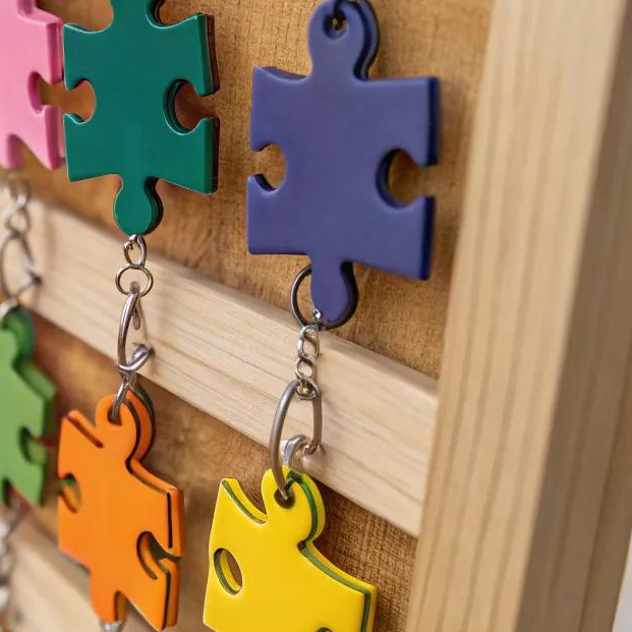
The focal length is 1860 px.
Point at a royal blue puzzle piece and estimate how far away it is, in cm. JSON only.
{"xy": [342, 160], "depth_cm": 23.6}
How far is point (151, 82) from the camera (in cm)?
26.6
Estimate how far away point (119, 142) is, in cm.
27.4
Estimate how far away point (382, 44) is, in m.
0.242
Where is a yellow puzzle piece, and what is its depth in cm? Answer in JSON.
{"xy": [285, 606], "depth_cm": 25.6}
